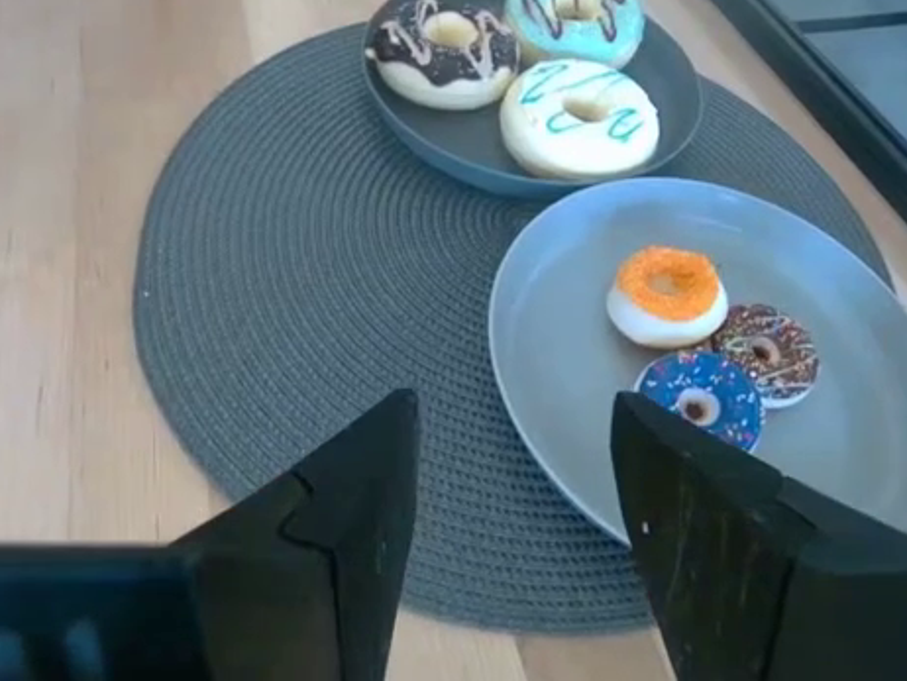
Forward distance along the tool axis, fingertips to the lighter grey plate @ (870, 367), in cm? Digits only.
Answer:
15.7
Please say whether the lighter grey plate @ (870, 367) lies to the right of the robot's hand. Return a boolean.
Answer:
true
